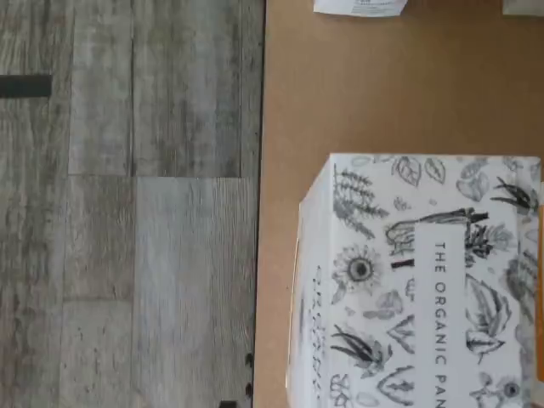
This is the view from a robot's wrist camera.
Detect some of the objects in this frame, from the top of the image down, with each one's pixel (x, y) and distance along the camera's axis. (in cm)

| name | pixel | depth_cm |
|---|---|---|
| black strip | [11, 86] | 40.8 |
| white floral box | [415, 276] | 15.0 |

